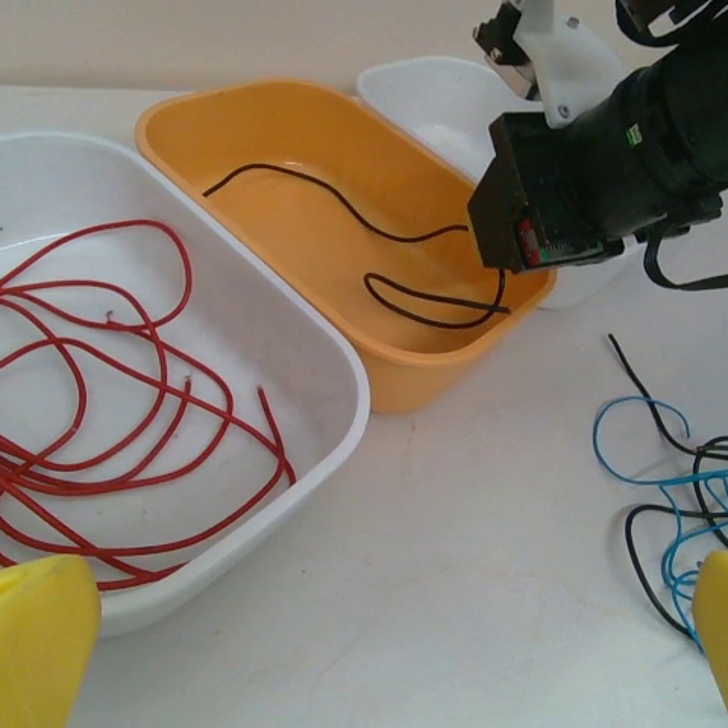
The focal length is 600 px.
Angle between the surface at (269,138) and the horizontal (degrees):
81°
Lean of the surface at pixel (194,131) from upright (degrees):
11°
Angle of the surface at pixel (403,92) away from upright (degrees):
9°
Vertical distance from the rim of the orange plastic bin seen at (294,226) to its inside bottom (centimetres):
6.2 cm
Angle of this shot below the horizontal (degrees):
48°
